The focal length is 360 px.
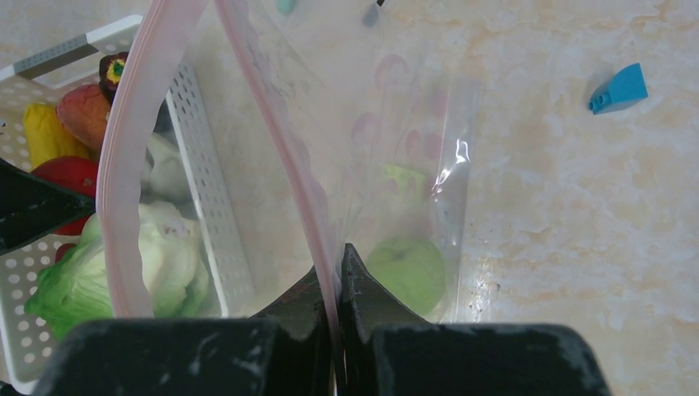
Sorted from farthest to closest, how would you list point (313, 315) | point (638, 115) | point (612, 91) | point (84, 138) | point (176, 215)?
point (84, 138), point (638, 115), point (612, 91), point (176, 215), point (313, 315)

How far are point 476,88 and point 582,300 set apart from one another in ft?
0.735

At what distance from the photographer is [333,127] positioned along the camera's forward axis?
14.88 inches

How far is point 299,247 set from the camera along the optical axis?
36.7 centimetres

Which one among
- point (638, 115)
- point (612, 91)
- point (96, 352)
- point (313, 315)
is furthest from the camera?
point (638, 115)

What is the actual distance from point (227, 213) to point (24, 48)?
0.355 metres

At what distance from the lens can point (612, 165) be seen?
332 millimetres

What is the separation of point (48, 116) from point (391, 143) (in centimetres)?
36.3

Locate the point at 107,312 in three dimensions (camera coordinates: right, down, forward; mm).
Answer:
(-196, 90, 286)

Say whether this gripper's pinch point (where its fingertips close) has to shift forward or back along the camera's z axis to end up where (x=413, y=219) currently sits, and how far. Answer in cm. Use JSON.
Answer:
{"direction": "forward", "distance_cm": 20.7}

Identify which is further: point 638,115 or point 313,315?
point 638,115

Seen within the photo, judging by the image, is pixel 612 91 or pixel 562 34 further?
pixel 562 34

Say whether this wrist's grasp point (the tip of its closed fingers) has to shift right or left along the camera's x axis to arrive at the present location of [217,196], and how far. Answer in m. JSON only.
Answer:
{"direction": "left", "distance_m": 0.123}

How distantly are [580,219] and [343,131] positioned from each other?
0.245 metres

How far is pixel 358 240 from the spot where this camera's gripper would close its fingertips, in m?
0.216

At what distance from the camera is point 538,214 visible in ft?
1.107

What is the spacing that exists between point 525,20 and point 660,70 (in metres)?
0.133

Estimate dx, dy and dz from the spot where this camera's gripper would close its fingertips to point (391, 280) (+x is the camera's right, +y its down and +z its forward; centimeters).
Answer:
(4.4, 5.6, 19.2)

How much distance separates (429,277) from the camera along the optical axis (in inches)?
13.48

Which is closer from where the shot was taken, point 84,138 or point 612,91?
point 612,91

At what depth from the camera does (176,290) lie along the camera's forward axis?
28.8 cm

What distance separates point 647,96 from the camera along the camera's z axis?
0.303 meters

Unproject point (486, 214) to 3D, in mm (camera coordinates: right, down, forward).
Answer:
(132, 14, 344)

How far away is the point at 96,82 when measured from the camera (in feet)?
1.211

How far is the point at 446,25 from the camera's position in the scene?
36.6cm

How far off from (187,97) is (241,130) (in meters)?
0.062

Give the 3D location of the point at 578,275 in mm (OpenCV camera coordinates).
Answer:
(212, 70, 328)
